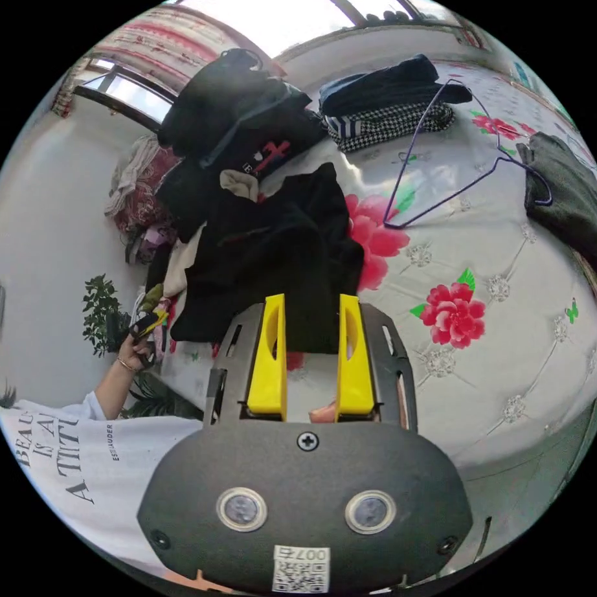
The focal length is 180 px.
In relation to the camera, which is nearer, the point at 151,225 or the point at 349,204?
the point at 349,204

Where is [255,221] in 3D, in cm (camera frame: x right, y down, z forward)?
(-11.8, -21.0, 46.5)

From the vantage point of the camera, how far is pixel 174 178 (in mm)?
550

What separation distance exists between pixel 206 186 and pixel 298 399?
0.727 m

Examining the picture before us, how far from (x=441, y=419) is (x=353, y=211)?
1.152 ft

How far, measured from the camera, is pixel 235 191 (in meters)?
0.536

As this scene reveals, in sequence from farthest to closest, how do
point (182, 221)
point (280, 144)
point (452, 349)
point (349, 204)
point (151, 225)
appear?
point (151, 225) > point (182, 221) > point (280, 144) > point (349, 204) > point (452, 349)

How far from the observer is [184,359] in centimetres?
51.6

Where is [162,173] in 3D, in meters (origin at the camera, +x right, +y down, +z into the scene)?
(-1.027, -0.944, 0.947)

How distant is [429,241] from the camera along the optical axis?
213 millimetres

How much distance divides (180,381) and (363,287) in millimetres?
631

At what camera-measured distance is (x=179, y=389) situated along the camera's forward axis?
1.636 feet

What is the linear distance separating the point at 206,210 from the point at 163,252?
0.703 meters

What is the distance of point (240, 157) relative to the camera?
1.574 feet

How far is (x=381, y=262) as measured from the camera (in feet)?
0.818

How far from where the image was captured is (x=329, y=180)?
34.1cm

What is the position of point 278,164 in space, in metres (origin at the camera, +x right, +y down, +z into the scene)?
(-0.071, -0.465, 0.534)

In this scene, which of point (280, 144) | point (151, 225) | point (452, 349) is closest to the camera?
point (452, 349)

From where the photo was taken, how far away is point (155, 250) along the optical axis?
41.61 inches

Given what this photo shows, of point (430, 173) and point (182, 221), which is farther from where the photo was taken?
point (182, 221)

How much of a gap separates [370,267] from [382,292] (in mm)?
46

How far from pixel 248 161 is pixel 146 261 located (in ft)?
4.094

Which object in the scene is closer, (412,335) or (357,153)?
(412,335)
